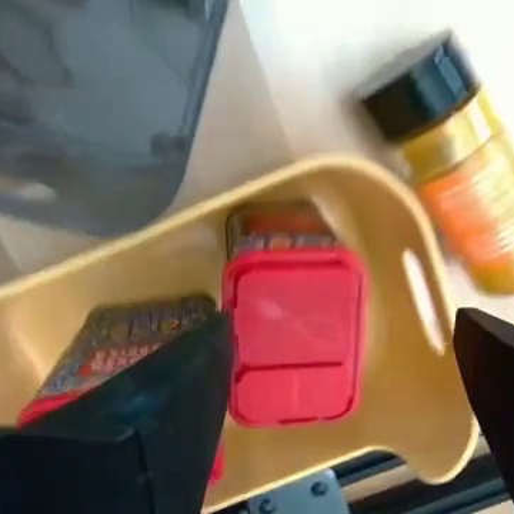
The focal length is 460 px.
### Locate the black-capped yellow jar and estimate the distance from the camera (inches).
(476, 170), 7.3 in

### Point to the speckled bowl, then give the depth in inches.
I don't see a speckled bowl.

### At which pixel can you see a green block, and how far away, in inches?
I can't answer that: there isn't a green block in the photo.

